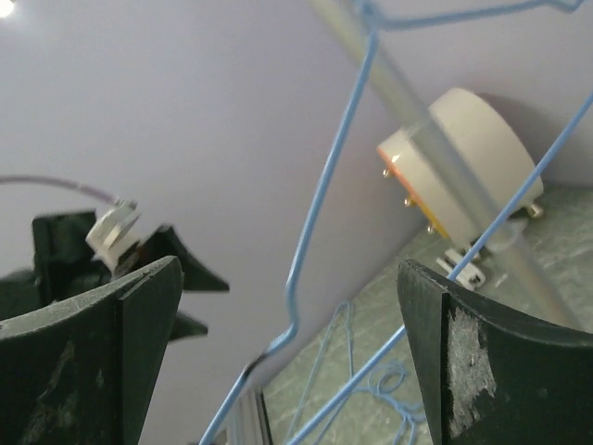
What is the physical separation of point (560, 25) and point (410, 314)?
48.1 centimetres

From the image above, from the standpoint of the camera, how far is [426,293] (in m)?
0.114

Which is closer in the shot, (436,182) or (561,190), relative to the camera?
(436,182)

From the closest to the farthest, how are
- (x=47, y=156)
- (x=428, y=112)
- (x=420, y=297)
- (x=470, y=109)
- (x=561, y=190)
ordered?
(x=420, y=297), (x=428, y=112), (x=470, y=109), (x=561, y=190), (x=47, y=156)

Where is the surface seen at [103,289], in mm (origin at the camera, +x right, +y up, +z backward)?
(-58, -20, -105)

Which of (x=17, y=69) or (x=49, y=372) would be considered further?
(x=17, y=69)

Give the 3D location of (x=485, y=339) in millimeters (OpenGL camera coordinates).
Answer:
(39, -26, -77)

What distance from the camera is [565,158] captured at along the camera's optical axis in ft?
1.930

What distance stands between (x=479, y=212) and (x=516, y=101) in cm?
42.4

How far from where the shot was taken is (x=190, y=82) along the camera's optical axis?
714 mm

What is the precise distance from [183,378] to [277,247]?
369 mm

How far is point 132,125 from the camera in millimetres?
704

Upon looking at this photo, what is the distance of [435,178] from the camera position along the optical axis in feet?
1.851

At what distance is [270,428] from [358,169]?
573 mm

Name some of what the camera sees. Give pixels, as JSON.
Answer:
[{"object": "blue wire hanger", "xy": [322, 184]}]

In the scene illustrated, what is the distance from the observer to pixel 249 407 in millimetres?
817

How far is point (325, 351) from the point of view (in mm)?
775

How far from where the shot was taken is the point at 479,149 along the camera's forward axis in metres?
0.547
